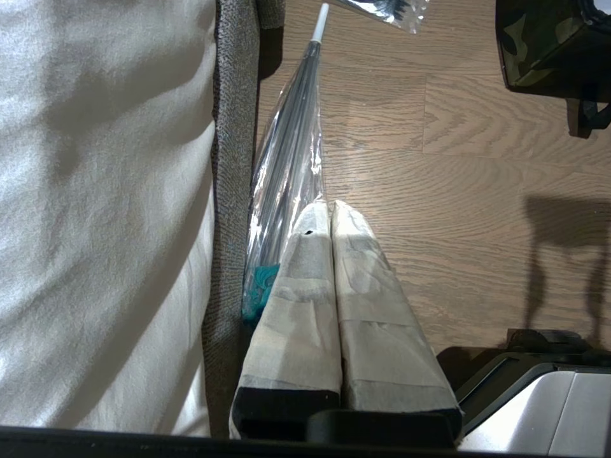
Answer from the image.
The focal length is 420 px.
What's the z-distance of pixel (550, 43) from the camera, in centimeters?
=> 56.9 cm
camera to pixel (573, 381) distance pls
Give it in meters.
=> 0.395 m
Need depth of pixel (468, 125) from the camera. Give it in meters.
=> 0.671 m
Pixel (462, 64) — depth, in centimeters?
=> 67.9 cm
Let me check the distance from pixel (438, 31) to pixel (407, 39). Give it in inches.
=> 2.1 in
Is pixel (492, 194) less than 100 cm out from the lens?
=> Yes
